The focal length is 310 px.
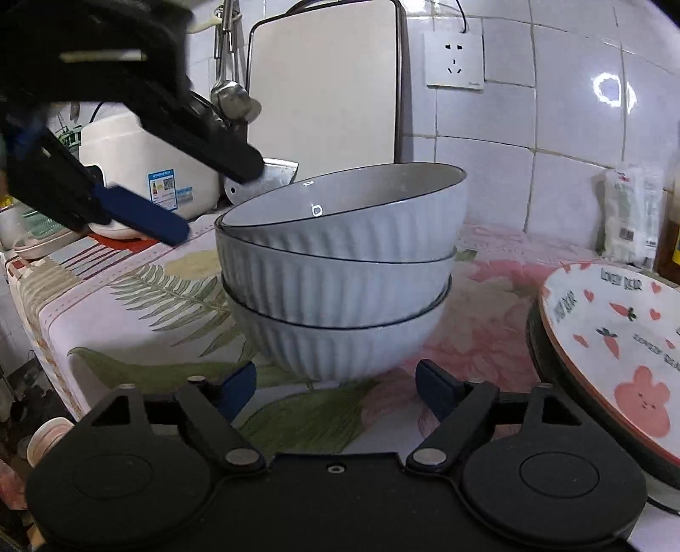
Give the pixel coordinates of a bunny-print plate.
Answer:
(616, 335)

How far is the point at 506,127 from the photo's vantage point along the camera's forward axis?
357 millimetres

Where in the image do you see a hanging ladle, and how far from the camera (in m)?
[233, 101], 0.444 m

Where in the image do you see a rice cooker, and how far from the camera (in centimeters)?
(140, 169), 36.9 centimeters

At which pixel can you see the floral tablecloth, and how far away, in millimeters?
(140,297), 262 millimeters

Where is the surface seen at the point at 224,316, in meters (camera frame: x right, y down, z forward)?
(-0.084, 0.016, 0.231)

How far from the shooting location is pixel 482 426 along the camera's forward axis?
7.1cm

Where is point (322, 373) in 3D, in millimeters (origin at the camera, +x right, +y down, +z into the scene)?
(-5, 34, 134)

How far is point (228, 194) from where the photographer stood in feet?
1.721

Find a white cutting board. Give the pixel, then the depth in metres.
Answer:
(327, 85), 0.405 metres

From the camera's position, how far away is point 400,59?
13.69 inches

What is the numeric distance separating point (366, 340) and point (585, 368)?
121 mm

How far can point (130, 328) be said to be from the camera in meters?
0.218

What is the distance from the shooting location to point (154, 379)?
0.547 feet

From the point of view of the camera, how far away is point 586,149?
1.017ft

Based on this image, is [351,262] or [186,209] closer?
[351,262]

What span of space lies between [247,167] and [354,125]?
36.3cm

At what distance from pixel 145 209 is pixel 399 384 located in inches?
6.49

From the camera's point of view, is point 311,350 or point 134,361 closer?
point 311,350

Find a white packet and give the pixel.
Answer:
[633, 216]

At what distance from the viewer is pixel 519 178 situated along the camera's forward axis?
1.253ft

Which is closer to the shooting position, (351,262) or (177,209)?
(351,262)

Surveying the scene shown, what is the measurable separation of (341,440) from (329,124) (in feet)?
1.429
